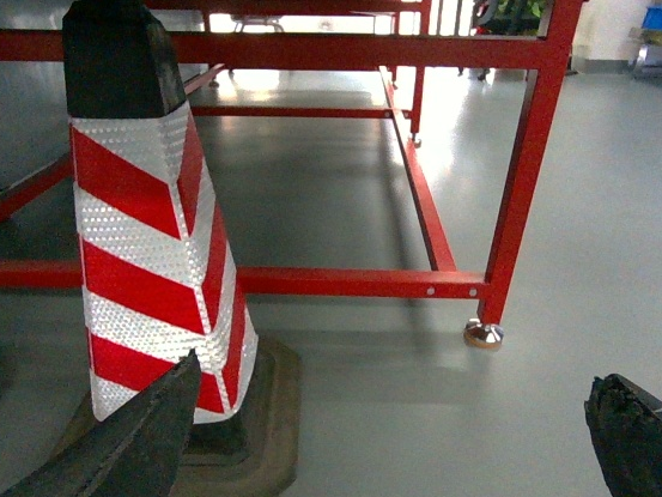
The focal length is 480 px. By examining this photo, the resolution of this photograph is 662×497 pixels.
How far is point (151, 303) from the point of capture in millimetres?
581

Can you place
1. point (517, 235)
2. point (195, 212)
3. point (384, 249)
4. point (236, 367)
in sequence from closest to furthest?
point (195, 212) → point (236, 367) → point (517, 235) → point (384, 249)

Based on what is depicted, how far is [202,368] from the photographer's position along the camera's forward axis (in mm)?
609

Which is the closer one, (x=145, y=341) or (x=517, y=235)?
(x=145, y=341)

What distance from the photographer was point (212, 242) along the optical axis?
2.055 feet

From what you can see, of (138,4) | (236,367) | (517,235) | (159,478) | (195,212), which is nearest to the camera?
(159,478)

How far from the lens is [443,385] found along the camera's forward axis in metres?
0.86

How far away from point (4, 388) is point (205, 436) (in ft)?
1.40

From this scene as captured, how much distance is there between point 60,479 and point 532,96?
0.78 meters

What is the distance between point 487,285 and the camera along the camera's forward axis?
2.936 ft

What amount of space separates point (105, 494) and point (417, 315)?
997mm

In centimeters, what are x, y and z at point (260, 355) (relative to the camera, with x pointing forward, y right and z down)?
(85.8, -12.6, 19.2)

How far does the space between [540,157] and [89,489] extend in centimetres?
80.8

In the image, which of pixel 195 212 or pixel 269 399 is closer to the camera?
pixel 195 212

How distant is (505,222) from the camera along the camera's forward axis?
830mm

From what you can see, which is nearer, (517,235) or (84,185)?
(84,185)

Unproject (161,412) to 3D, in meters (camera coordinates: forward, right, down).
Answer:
(0.087, -0.031, 0.030)

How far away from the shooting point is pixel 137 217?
53.7 cm

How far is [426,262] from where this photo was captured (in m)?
1.21

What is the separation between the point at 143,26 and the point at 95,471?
1.659 feet

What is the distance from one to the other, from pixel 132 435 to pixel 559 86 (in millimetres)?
775

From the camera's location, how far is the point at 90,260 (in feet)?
1.81

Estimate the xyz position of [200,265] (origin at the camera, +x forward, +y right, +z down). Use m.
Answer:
(0.580, -0.157, 0.021)
